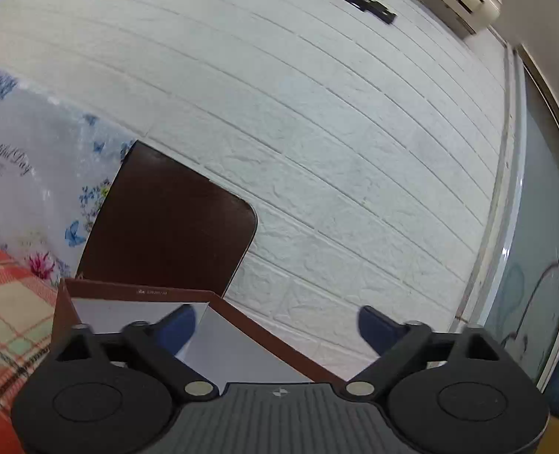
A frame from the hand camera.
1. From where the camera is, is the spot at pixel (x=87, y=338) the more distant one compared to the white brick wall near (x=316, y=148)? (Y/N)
N
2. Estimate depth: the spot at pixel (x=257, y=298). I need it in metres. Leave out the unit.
0.357
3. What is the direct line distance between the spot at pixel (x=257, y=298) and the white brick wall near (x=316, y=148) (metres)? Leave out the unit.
0.228
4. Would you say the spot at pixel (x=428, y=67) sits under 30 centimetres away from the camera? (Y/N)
N
